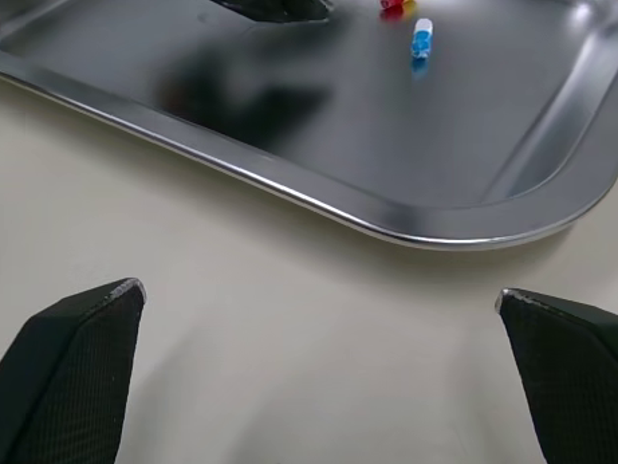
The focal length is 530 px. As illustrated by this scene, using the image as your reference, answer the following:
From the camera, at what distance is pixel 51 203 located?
186 mm

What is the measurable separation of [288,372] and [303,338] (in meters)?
0.010

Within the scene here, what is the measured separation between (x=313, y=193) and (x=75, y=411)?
0.292 feet

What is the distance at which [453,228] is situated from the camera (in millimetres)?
130

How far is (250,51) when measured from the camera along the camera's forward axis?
0.241 metres

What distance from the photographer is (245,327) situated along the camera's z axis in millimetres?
143

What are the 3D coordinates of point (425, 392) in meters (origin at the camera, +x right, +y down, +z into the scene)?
(0.028, 0.039, 0.126)

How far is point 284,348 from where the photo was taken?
0.138 metres

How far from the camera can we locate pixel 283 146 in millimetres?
193

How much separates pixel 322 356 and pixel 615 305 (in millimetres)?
76

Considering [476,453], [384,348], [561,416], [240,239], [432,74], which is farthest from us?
[432,74]

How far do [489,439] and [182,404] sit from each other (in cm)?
7.4

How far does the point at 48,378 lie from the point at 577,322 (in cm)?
7.5

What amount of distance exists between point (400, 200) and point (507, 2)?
136 mm

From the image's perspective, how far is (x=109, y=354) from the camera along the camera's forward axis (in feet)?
0.266

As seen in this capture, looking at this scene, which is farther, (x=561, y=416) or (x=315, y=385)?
(x=315, y=385)

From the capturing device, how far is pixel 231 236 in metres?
0.167

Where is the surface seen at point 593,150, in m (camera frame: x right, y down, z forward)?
(0.075, -0.021, 0.143)

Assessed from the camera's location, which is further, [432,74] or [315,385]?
[432,74]

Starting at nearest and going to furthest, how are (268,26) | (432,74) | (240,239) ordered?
(240,239) < (432,74) < (268,26)

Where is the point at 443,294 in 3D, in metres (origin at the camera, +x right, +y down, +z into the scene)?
(0.036, 0.017, 0.144)

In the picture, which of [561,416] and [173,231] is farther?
[173,231]

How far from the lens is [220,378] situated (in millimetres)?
134
